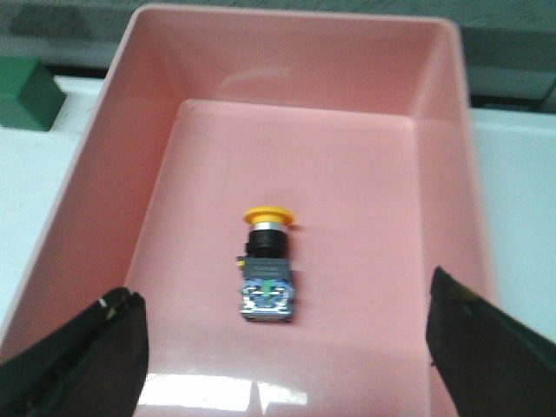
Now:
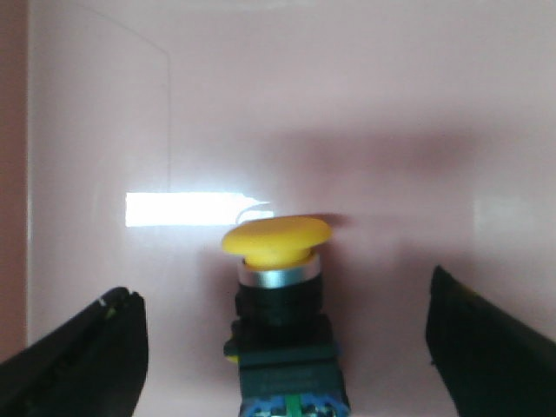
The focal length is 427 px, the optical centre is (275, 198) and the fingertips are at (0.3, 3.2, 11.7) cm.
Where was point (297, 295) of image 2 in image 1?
[275, 236]
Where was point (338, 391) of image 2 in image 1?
[289, 281]
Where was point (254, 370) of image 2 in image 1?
[251, 265]
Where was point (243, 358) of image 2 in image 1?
[247, 260]
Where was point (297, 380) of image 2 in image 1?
[270, 271]
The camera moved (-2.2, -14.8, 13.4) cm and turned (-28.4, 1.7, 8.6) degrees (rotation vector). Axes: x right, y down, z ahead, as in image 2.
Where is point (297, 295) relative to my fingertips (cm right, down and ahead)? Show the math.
Same point in image 1: (275, 236)
Lens distortion: small
Corrected for the turn = (275, 236) rotated by (28.4, -1.7, -8.6) degrees = (251, 15)
Shift in y = 15 − 295 = -280 px
Pixels from centre = 15 − 198 = -183 px
Depth = (focal length × move down − pixels from centre × move ahead) / shift = (427 × (-14.8) − (-183) × 13.4) / (-280) = (-6319.6 − (-2452.2)) / (-280) = -3867.4 / (-280) = 13.8 cm
Right of the camera = (x − centre x) × depth / focal length = (297 − 275) × 13.8 / 427 = 0.7 cm
Down from the camera = (y − centre y) × depth / focal length = (295 − 198) × 13.8 / 427 = 3.1 cm
From the fingertips = (right, down, depth) − fingertips = (0.7, 3.1, 13.8) − (0.3, 3.2, 11.7) = (0.4, -0.1, 2.1) cm
Is that point where the fingertips would close? no
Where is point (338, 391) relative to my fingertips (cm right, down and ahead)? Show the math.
Same point in image 1: (289, 281)
Lens distortion: small
Corrected for the turn = (289, 281) rotated by (28.4, -1.7, -8.6) degrees = (272, 63)
Shift in y = 63 − 391 = -328 px
Pixels from centre = 63 − 198 = -135 px
Depth = (focal length × move down − pixels from centre × move ahead) / shift = (427 × (-14.8) − (-135) × 13.4) / (-328) = (-6319.6 − (-1809)) / (-328) = -4510.6 / (-328) = 13.8 cm
Right of the camera = (x − centre x) × depth / focal length = (338 − 275) × 13.8 / 427 = 2.0 cm
Down from the camera = (y − centre y) × depth / focal length = (391 − 198) × 13.8 / 427 = 6.2 cm
From the fingertips = (right, down, depth) − fingertips = (2.0, 6.2, 13.8) − (0.3, 3.2, 11.7) = (1.7, 3.0, 2.1) cm
Is that point where the fingertips would close? no
